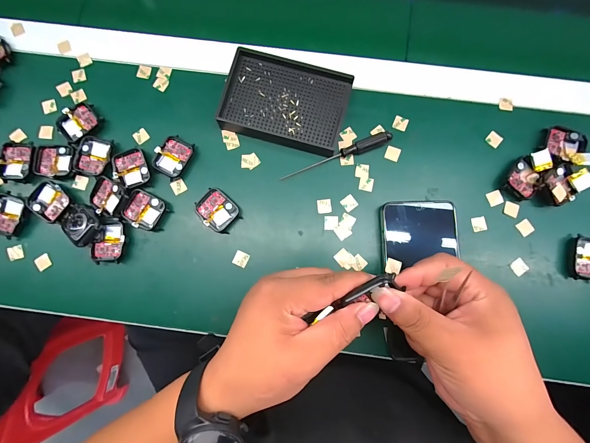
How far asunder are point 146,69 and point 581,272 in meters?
0.539

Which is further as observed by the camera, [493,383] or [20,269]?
[20,269]

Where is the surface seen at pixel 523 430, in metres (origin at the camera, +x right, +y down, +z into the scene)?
(0.141, 0.130, 0.171)

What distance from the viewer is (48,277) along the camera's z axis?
30.7 centimetres

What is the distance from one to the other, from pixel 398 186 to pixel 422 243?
70mm

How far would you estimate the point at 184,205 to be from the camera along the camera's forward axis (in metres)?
0.314

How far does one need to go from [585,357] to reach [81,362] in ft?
4.616

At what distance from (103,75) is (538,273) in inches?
21.79

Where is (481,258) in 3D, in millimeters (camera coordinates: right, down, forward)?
(204, 40, 302)

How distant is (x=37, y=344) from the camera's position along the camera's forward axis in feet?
1.813

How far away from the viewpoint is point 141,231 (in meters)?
0.309

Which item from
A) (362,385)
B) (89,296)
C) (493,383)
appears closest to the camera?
(493,383)

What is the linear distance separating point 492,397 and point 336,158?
9.71 inches

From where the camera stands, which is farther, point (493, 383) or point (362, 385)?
point (362, 385)

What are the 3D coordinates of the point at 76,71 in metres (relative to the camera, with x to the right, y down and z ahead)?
(-0.265, -0.182, 0.335)

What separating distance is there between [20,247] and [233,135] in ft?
0.892

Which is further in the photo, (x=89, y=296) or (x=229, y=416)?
(x=89, y=296)

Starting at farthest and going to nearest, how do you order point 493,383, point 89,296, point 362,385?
point 89,296 → point 362,385 → point 493,383

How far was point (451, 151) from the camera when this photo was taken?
0.319m

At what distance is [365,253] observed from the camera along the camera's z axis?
1.004ft

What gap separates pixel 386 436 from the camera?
21.7cm

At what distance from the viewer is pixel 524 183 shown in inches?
11.96

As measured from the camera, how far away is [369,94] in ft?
1.074
